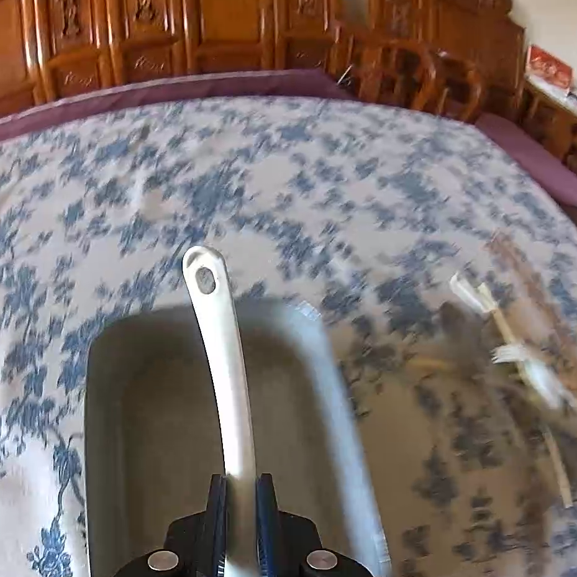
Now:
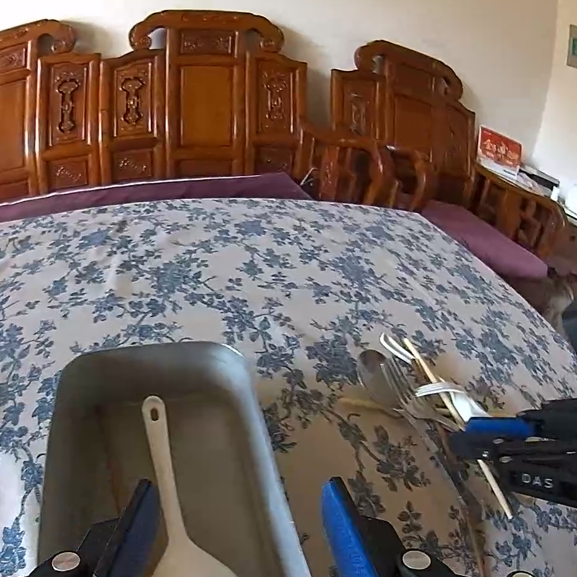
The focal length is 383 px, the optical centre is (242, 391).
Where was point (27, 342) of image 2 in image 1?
[43, 286]
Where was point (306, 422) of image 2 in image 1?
[379, 386]
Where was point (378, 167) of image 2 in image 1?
[429, 73]
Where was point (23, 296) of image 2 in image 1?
[34, 228]
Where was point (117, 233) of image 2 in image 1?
[139, 143]
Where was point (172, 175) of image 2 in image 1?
[195, 72]
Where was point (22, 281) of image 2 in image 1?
[31, 208]
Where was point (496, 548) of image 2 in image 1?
[552, 538]
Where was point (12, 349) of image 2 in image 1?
[26, 297]
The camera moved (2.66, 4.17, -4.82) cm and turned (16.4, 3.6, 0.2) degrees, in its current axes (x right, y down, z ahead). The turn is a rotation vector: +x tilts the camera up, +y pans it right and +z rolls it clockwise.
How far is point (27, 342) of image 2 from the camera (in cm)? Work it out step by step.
Same point in image 1: (43, 286)
Lens distortion: too large to triangulate
Estimated depth: about 32.7 cm
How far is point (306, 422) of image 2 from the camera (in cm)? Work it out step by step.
Same point in image 1: (379, 386)
Lens distortion: too large to triangulate
Estimated depth: about 28.5 cm
